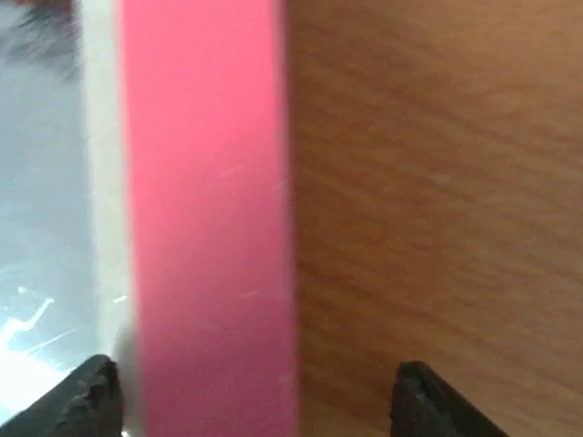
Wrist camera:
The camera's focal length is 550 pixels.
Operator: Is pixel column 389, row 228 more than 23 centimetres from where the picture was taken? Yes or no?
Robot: No
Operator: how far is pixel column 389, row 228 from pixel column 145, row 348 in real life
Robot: The distance is about 4.6 centimetres.
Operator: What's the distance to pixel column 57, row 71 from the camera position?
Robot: It's roughly 9.1 centimetres from the lens.
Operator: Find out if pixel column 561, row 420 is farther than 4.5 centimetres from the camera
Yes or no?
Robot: Yes
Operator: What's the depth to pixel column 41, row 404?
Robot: The camera is 7.2 centimetres from pixel column 41, row 404.
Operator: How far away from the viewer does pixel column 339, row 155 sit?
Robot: About 9.5 centimetres from the camera.
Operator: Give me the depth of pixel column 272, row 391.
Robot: The camera is 7.9 centimetres from pixel column 272, row 391.
